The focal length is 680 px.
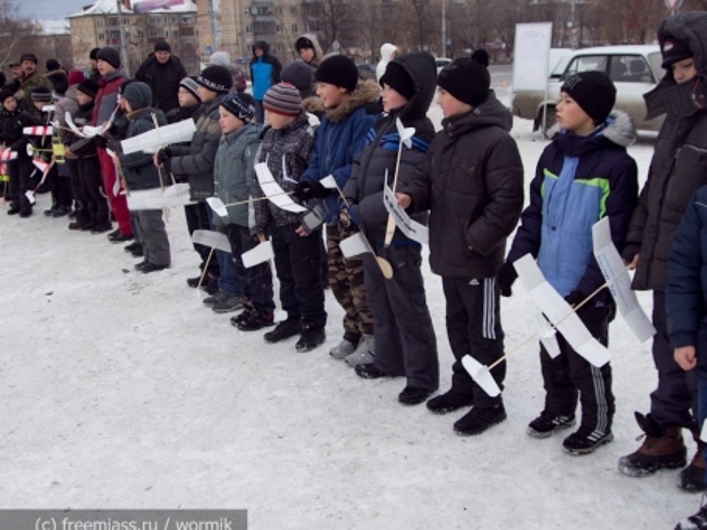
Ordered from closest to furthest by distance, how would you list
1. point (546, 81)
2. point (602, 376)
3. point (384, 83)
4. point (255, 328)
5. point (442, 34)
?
point (602, 376)
point (384, 83)
point (255, 328)
point (546, 81)
point (442, 34)

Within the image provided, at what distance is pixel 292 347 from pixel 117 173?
3635 mm

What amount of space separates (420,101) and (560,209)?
3.64 ft

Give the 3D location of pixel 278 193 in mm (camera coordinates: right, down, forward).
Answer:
(-495, -478, 4536)

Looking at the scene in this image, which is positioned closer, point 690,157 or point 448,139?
point 690,157

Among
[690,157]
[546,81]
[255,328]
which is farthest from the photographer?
[546,81]

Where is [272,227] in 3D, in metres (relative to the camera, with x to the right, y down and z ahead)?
(-0.57, -0.27, 4.86)

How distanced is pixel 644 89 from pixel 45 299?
10.4 meters

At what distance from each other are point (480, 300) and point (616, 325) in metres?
1.77

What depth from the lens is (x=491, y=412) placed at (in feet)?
12.0

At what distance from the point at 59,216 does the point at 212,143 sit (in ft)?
17.1

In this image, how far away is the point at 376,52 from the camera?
62.8 meters

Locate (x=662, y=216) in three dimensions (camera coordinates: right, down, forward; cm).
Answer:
(131, -20, 283)

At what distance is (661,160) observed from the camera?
289cm

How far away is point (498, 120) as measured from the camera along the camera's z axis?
3360 mm

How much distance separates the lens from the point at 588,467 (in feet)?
10.6

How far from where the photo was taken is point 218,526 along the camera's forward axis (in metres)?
3.06

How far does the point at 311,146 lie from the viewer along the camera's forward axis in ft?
15.7

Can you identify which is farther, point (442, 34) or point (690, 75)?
point (442, 34)

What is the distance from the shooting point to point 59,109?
8.48 m

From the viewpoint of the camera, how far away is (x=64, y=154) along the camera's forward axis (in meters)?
8.44

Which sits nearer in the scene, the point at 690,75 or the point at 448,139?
the point at 690,75

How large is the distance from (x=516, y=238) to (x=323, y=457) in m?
1.48
